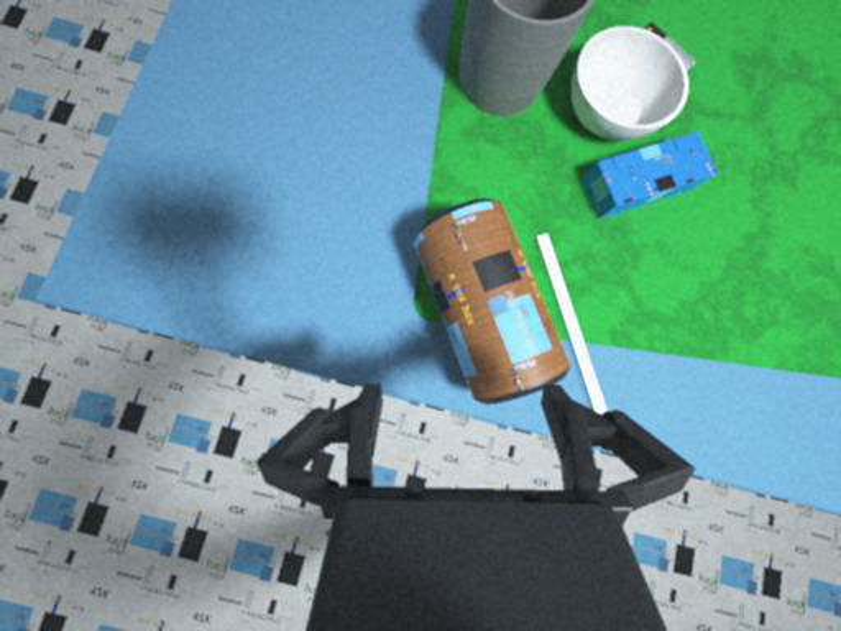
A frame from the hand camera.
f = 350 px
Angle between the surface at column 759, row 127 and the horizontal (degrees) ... 0
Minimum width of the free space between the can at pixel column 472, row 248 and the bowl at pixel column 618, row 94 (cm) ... 11.0
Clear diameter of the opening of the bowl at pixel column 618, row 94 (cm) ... 8.2
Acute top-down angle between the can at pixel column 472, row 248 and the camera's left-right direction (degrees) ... 69
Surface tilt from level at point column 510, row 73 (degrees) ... 88
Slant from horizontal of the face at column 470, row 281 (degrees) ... 27
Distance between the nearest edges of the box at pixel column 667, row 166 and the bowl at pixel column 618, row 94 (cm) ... 0.9
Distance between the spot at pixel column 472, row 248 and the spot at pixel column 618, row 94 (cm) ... 22.4
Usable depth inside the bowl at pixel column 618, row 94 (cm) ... 3.1
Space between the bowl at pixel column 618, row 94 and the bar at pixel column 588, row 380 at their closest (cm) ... 8.9
